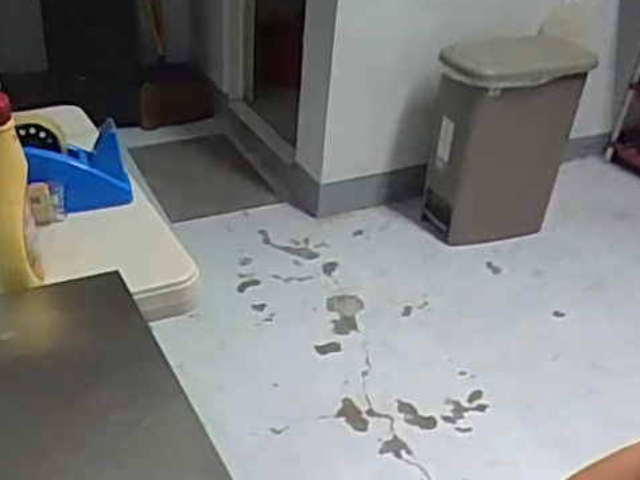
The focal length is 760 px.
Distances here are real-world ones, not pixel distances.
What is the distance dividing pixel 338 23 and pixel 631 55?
1076 millimetres

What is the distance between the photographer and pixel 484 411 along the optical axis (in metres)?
1.766

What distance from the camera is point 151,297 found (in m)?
0.845

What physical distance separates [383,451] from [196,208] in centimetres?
107.7

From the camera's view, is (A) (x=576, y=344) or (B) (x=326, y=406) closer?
(B) (x=326, y=406)

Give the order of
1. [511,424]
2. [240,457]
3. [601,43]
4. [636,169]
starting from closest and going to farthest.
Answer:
[240,457] → [511,424] → [601,43] → [636,169]

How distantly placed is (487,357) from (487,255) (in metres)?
0.475

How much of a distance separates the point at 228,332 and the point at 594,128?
57.48 inches

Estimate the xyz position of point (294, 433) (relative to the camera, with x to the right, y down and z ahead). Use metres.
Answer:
(-0.058, 0.427, 1.664)

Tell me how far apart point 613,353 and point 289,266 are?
33.78 inches

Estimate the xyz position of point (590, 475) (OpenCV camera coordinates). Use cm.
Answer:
(13.4, 11.9, 40.1)

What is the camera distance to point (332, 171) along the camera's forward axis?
7.569 ft

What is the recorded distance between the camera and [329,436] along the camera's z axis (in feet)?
5.467

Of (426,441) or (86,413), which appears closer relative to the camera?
(86,413)

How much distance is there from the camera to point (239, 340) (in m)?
1.905

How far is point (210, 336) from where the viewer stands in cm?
191.1

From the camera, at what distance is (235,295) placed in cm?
208.2

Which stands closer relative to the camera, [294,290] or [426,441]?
[426,441]

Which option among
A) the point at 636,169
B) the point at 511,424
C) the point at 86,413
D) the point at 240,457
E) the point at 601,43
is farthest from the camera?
the point at 636,169

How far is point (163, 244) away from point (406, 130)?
5.034 ft

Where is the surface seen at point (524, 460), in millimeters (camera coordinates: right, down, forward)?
(418, 460, 1636)

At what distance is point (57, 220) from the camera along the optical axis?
37.11 inches

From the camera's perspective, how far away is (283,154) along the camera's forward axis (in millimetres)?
2762
